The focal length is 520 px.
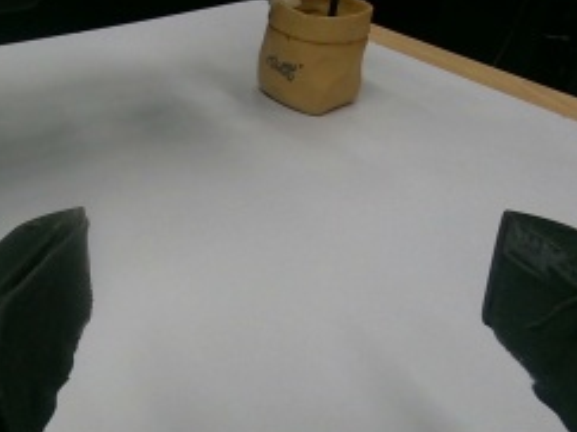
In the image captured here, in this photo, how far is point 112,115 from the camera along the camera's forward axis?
1.271 feet

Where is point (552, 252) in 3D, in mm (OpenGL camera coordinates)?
(40, -6, -84)

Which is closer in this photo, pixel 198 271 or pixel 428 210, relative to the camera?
pixel 198 271

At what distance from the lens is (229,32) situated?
551mm

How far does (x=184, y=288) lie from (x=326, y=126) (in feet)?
0.632

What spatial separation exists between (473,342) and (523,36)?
1475 mm

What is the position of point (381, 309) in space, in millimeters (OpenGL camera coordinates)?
(43, -44, -250)

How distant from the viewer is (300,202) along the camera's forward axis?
314 millimetres

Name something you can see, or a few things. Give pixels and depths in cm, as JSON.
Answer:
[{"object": "small tan pot", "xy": [314, 48], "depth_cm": 37.6}]

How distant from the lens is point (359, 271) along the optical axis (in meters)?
0.270

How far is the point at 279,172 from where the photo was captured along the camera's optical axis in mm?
339

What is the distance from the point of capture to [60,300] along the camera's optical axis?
0.269 ft

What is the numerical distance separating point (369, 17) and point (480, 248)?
189mm

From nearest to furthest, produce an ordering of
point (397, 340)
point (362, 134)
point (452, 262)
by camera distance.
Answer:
1. point (397, 340)
2. point (452, 262)
3. point (362, 134)

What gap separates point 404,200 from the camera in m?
0.325

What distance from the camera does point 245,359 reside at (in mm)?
221

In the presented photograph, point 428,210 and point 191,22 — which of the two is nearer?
point 428,210
